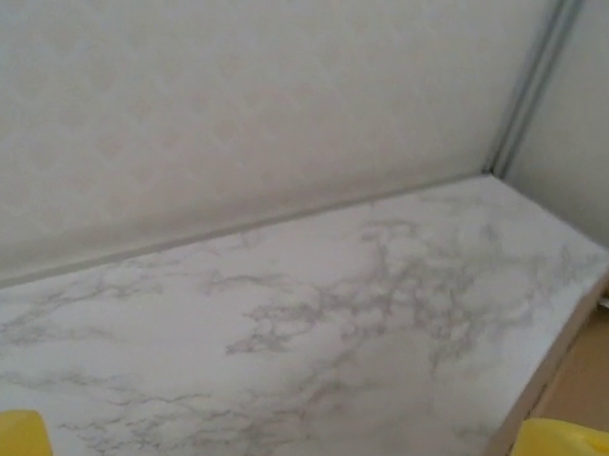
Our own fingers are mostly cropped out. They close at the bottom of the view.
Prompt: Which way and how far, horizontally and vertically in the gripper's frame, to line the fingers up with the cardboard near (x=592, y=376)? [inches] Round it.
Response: right by 7 inches, down by 5 inches

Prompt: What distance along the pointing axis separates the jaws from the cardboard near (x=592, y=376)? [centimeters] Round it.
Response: 17 centimeters

